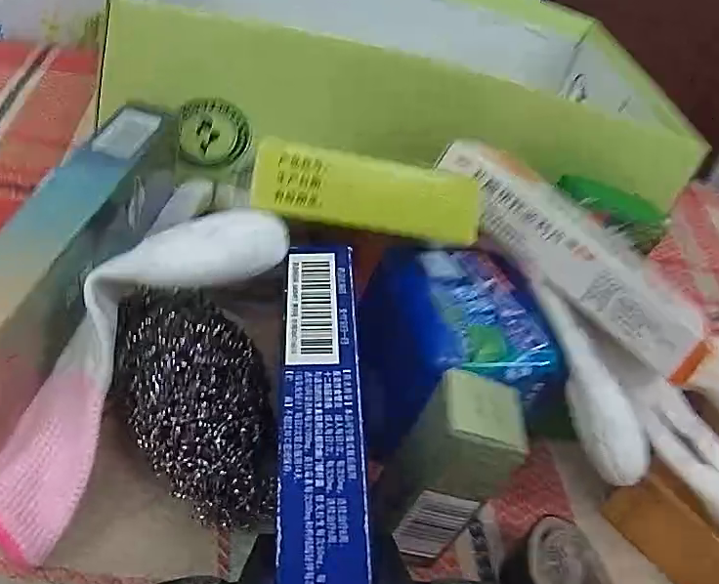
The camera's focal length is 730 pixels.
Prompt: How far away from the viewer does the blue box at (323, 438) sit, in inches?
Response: 5.4

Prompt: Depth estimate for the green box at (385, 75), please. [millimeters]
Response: 281

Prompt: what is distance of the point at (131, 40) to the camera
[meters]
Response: 0.256

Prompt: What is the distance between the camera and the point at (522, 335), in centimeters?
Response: 22.3

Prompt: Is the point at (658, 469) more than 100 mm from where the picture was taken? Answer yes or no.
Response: yes

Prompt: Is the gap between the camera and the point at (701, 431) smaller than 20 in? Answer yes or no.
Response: yes

